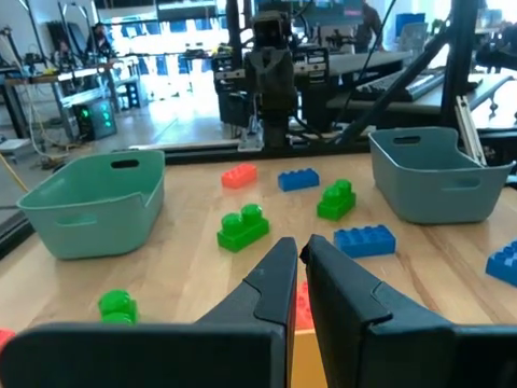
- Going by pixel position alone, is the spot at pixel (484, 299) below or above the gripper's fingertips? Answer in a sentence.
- In the shot, the spot at pixel (484, 299) is below the gripper's fingertips.
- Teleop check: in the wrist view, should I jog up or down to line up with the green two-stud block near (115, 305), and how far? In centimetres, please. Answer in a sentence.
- In the gripper's frame, the green two-stud block near (115, 305)'s up/down displacement from the approach line is 13.0 cm down.
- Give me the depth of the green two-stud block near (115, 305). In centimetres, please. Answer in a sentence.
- In this image, the depth of the green two-stud block near (115, 305) is roughly 29.2 cm.
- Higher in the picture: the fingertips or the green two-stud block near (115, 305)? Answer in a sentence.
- In the picture, the fingertips appear higher than the green two-stud block near (115, 305).
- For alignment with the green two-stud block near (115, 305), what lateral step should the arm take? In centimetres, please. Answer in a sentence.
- The lateral shift required before the jaws line up with the green two-stud block near (115, 305) is 13.9 cm left.
